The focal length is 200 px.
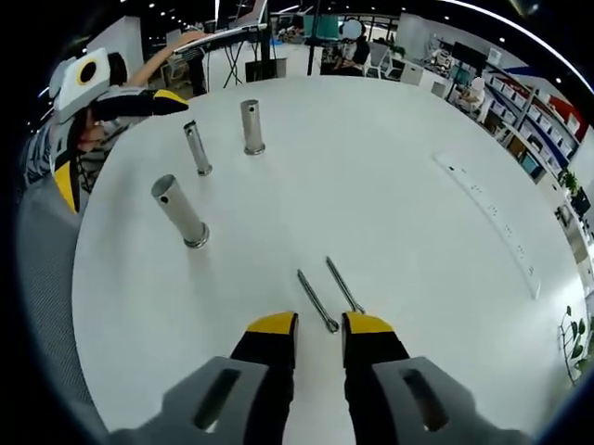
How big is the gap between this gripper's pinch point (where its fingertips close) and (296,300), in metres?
0.017

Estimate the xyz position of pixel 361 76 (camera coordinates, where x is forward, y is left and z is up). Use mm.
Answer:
(1697, -600, 1715)

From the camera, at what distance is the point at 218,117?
0.280 meters

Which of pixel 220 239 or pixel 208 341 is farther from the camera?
pixel 220 239

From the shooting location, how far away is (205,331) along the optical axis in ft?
0.368

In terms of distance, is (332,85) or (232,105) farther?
(332,85)

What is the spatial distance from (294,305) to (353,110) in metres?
0.342

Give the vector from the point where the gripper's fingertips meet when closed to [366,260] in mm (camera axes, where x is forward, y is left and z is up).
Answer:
(28, -42, 35)

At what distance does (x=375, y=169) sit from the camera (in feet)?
0.715

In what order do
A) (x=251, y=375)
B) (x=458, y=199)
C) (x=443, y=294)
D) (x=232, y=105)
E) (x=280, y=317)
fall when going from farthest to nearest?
(x=232, y=105), (x=458, y=199), (x=443, y=294), (x=280, y=317), (x=251, y=375)

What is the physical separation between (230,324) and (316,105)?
1.190 feet

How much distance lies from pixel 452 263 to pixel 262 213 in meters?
0.190

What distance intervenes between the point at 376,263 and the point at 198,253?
0.148m

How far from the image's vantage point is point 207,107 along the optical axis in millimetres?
313

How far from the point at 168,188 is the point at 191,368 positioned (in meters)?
0.126

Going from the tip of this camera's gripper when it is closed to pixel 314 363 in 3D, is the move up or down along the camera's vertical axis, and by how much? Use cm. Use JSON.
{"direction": "down", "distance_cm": 3.0}

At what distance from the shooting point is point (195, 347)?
104 millimetres

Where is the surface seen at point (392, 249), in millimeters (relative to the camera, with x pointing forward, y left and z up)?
(160, -72, -20)

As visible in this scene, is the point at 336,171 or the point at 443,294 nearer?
the point at 443,294

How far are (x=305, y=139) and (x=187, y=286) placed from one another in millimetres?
218

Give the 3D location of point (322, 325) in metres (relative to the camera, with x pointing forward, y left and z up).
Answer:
(0.123, -0.009, -0.069)

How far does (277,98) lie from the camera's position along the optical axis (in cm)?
32.9

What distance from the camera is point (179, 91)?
7.938ft

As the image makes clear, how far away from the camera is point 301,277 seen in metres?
0.141

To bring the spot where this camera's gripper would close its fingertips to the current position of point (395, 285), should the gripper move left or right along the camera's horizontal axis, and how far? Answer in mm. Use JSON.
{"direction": "right", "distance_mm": 66}

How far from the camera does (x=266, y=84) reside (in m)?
0.391

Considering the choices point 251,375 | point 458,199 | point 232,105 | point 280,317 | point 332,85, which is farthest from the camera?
point 332,85
